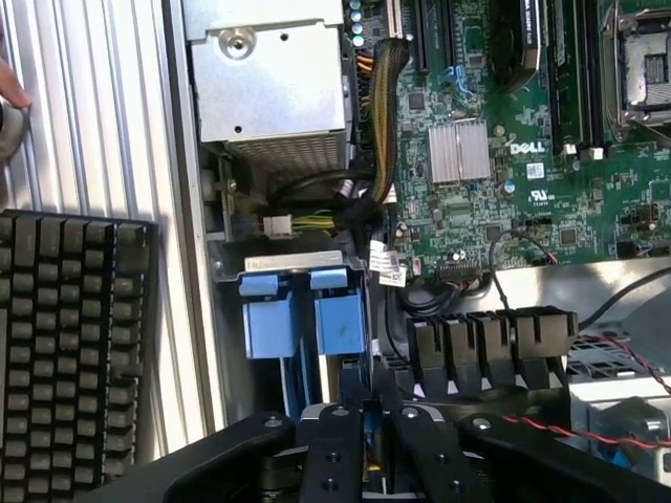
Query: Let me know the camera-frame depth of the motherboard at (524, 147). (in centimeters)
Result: ~31.9 centimeters
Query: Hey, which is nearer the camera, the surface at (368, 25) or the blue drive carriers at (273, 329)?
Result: The blue drive carriers at (273, 329)
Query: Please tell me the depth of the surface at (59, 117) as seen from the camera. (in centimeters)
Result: ~34.8 centimeters
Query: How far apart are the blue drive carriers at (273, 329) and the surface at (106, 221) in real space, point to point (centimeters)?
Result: ~21.4 centimeters
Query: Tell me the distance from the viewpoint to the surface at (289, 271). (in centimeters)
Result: ~19.6 centimeters
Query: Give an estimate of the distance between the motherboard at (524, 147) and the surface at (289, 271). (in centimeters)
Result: ~22.9 centimeters
